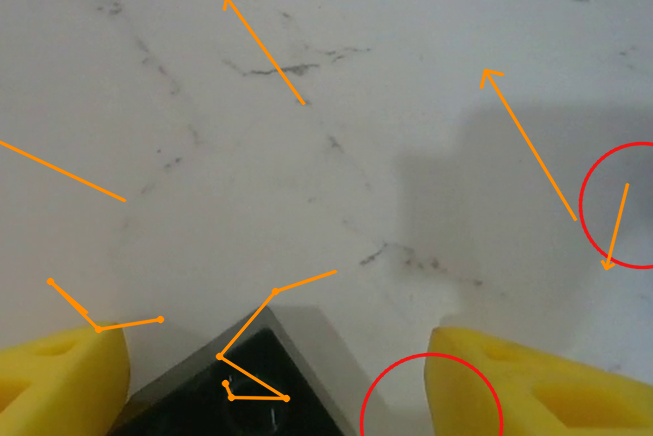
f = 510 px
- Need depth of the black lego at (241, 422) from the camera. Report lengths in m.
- It's 0.076 metres away.
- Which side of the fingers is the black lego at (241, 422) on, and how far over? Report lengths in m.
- Should be 0.005 metres left.
